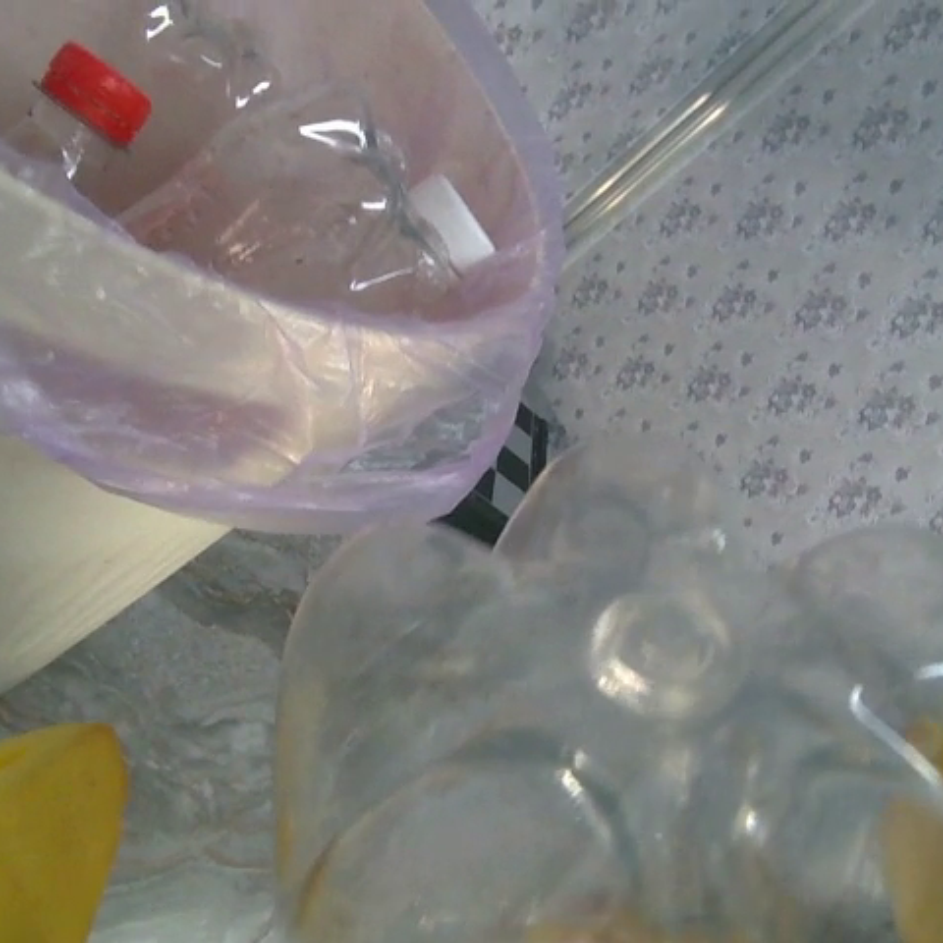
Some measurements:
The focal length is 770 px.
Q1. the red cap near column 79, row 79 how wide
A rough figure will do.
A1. About 19 millimetres

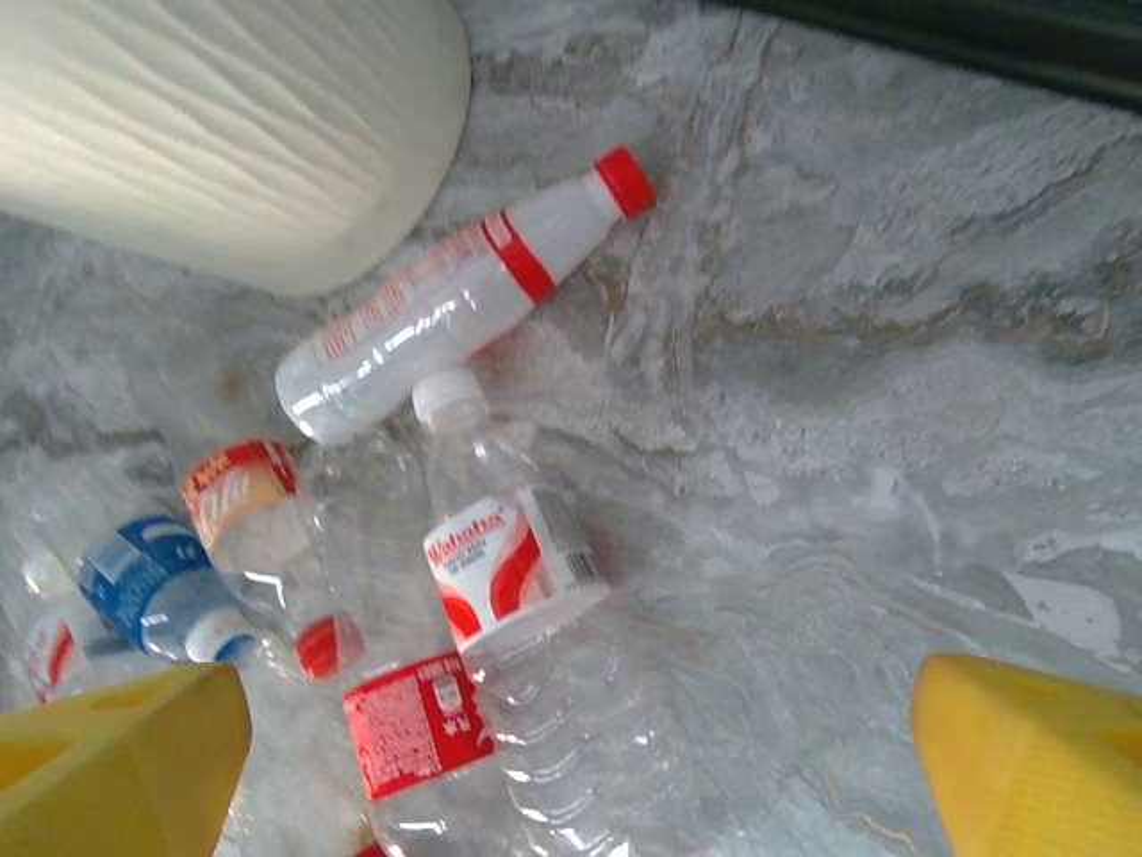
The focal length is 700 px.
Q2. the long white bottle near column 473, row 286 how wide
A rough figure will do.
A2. About 50 millimetres

